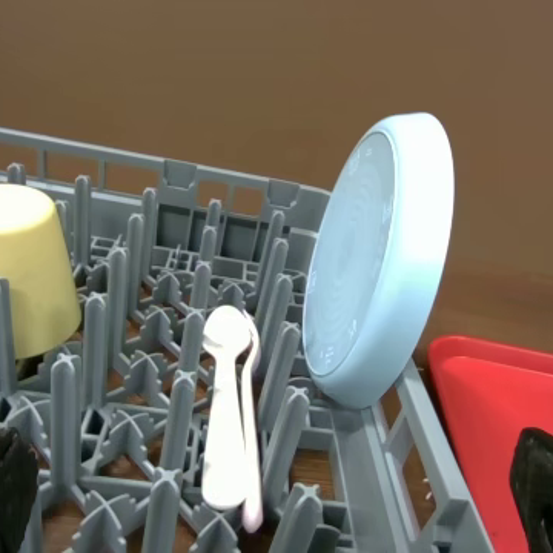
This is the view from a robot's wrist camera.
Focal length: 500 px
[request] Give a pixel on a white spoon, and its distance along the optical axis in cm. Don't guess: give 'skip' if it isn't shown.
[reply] (229, 403), 29.2 cm
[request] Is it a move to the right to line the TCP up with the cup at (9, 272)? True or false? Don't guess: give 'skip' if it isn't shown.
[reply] False
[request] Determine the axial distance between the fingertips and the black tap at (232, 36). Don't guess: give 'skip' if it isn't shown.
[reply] skip
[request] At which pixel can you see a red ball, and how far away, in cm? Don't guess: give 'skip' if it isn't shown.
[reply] skip
